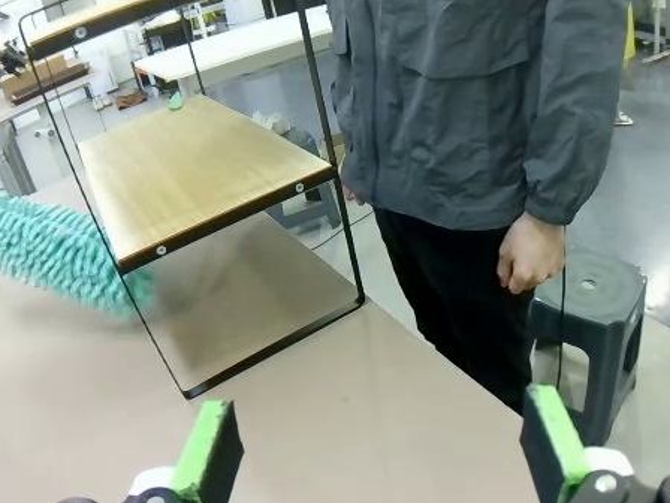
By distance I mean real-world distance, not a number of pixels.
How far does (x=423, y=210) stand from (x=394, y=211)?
2.51 inches

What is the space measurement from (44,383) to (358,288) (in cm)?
37.7

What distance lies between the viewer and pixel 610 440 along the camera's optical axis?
115.9cm

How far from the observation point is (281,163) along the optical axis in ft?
1.615

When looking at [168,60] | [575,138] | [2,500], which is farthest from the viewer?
[168,60]

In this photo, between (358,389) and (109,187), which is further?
(109,187)

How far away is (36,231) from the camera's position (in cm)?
56.0

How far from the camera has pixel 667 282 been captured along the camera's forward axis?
5.155 ft

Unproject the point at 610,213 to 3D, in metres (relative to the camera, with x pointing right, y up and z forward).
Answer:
(1.102, 0.153, 1.960)

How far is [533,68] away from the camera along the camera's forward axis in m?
0.558

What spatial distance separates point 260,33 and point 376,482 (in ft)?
6.876

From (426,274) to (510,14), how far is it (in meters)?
0.440

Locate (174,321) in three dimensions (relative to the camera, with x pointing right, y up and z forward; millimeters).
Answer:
(-184, -79, 596)

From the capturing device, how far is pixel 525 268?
0.598 metres

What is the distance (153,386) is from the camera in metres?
0.515

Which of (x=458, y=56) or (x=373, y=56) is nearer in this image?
(x=458, y=56)

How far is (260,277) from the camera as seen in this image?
2.101 feet

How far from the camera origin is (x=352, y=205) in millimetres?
2608

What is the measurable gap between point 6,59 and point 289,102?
2.184m

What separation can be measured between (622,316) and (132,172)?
3.240ft

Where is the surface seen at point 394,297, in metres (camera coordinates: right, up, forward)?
(0.209, -0.162, 1.904)

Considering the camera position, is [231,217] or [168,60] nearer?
[231,217]

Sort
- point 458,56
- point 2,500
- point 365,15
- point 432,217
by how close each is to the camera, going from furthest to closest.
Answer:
point 432,217
point 365,15
point 458,56
point 2,500
